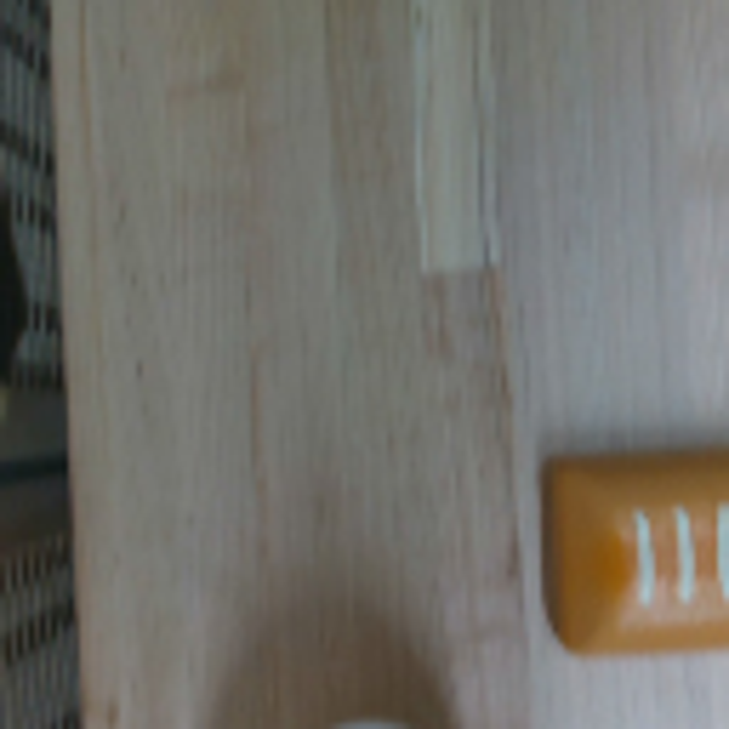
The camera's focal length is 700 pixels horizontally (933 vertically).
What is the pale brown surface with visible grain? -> A wooden tabletop
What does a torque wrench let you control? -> How tightly a fastener is turned
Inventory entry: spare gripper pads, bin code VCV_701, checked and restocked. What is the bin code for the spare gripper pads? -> VCV_701
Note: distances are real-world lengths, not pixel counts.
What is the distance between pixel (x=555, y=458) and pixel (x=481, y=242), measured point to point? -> 6.9 cm.
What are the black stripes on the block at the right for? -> The stripes are whitish, not black; their purpose isn't clear.
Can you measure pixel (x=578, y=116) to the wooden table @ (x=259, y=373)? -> 14.4 cm.
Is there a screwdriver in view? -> No, there isn't.
